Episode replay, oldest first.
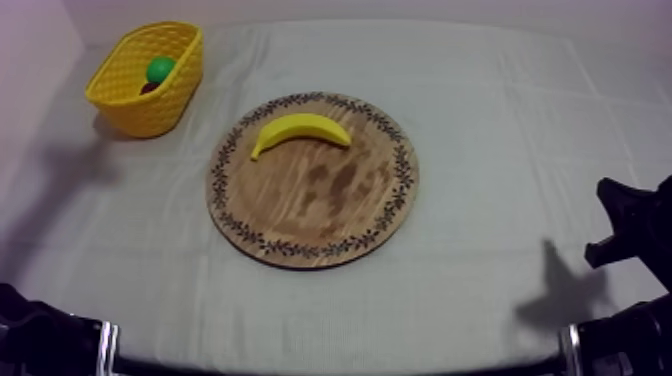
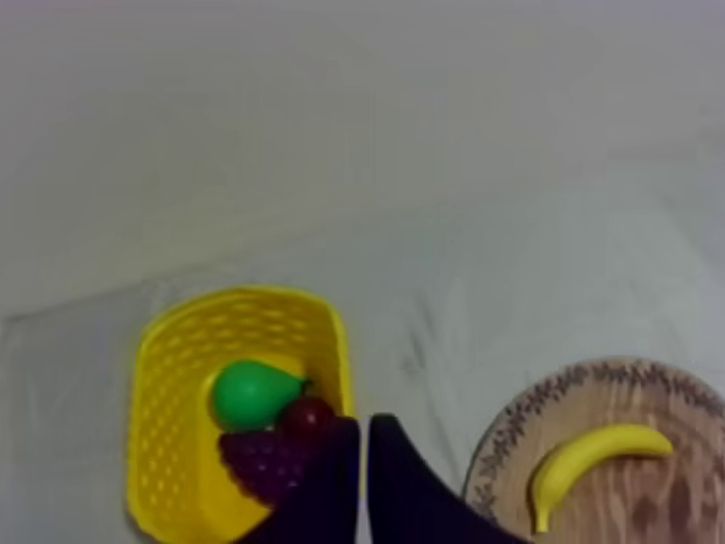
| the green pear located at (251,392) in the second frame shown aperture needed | 8.2 cm |
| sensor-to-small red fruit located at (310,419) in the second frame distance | 49.2 cm |
